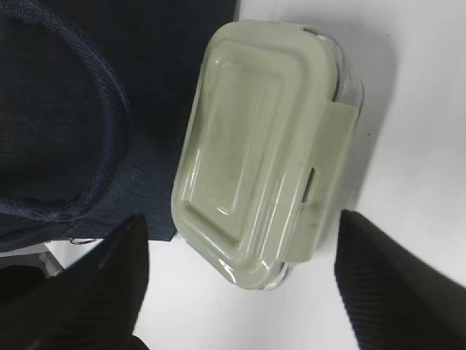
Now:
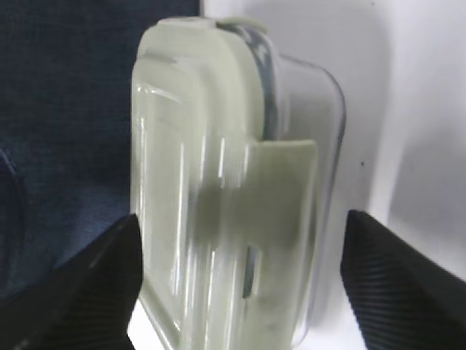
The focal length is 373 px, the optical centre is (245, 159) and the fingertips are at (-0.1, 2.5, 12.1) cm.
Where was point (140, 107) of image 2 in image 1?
[215, 77]
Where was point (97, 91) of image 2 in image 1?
[157, 61]
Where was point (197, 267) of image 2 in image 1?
[269, 184]
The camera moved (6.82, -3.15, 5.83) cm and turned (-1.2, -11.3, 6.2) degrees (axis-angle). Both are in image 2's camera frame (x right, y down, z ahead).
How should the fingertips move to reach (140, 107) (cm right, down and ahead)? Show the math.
Match in image 1: (215, 77)
Lens distortion: small
With the camera's turn undone = (215, 77) rotated by (1.2, 11.3, -6.2) degrees = (280, 68)
Disparity in x = 280 − 140 = 140 px
Pixels from centre = 280 − 245 = 35 px
Depth = (focal length × move right − pixels from centre × move ahead) / disparity = (373 × 6.82 − 35 × 5.83) / 140 = (2543.86 − 204.05) / 140 = 2339.81 / 140 = 16.7 cm
Right of the camera = (x − centre x) × depth / focal length = (140 − 245) × 16.7 / 373 = -4.7 cm
Down from the camera = (y − centre y) × depth / focal length = (107 − 159) × 16.7 / 373 = -2.3 cm
Offset = (right, down, depth) − fingertips = (-4.7, -2.3, 16.7) − (-0.1, 2.5, 12.1) = (-4.6, -4.8, 4.6) cm
Would closing now pinch that exact spot? no
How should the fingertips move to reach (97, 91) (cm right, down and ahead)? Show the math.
Match in image 1: (157, 61)
Lens distortion: small
With the camera's turn undone = (157, 61) rotated by (1.2, 11.3, -6.2) degrees = (222, 61)
Disparity in x = 222 − 97 = 125 px
Pixels from centre = 222 − 245 = -23 px
Depth = (focal length × move right − pixels from centre × move ahead) / disparity = (373 × 6.82 − (-23) × 5.83) / 125 = (2543.86 − (-134.09)) / 125 = 2677.95 / 125 = 21.4 cm
Right of the camera = (x − centre x) × depth / focal length = (97 − 245) × 21.4 / 373 = -8.5 cm
Down from the camera = (y − centre y) × depth / focal length = (91 − 159) × 21.4 / 373 = -3.9 cm
Offset = (right, down, depth) − fingertips = (-8.5, -3.9, 21.4) − (-0.1, 2.5, 12.1) = (-8.4, -6.4, 9.3) cm
Would closing now pinch that exact spot? no
